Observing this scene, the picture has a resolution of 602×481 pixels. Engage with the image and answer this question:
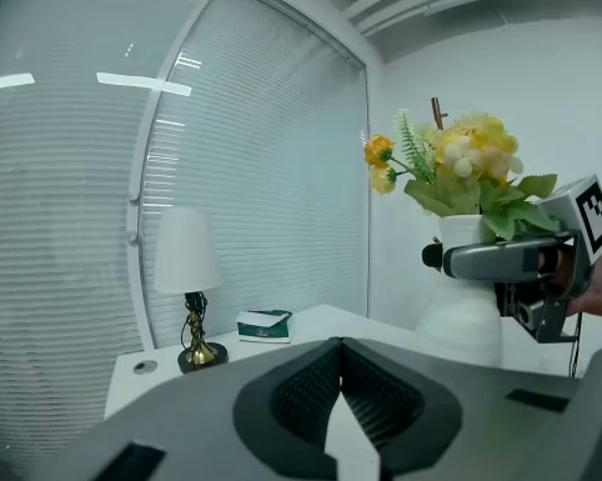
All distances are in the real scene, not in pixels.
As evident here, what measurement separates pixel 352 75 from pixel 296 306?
144.0cm

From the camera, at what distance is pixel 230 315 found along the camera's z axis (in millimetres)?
608

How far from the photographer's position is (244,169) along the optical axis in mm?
642

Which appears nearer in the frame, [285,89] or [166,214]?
[166,214]

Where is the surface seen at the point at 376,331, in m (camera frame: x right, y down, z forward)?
(0.239, 0.302, 0.545)

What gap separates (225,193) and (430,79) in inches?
60.86

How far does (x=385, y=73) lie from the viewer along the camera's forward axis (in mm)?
1174

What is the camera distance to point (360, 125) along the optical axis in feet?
3.351

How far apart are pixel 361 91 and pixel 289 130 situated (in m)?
0.766

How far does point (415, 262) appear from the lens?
1.009 meters

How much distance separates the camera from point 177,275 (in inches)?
13.50

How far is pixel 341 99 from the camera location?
0.927 m

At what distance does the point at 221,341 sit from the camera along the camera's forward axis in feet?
1.737

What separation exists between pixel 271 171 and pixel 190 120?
33.1 cm

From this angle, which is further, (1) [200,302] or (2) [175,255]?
(1) [200,302]

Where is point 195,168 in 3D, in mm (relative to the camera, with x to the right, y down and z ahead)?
(-334, -223, 551)

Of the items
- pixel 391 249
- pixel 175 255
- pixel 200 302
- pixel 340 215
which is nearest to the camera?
pixel 175 255
